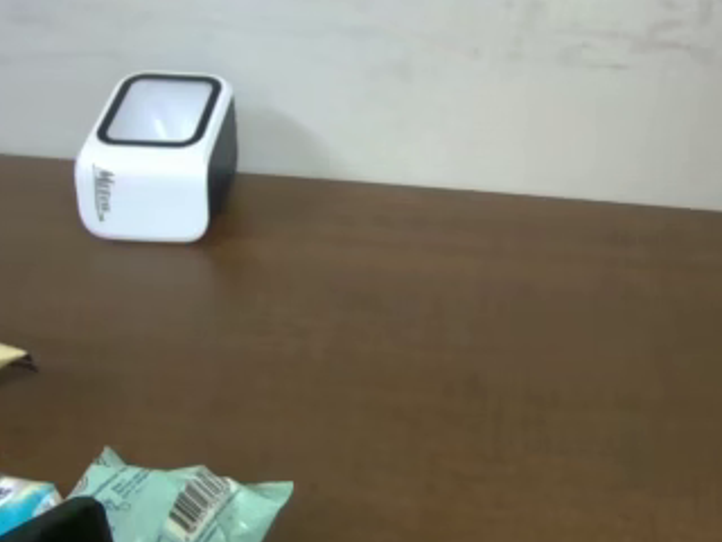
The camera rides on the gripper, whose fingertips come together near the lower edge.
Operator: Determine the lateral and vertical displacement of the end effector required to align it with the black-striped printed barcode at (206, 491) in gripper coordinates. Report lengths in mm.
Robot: left: 97 millimetres; down: 115 millimetres
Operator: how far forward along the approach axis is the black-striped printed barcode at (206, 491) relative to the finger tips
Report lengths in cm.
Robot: approximately 13.9 centimetres
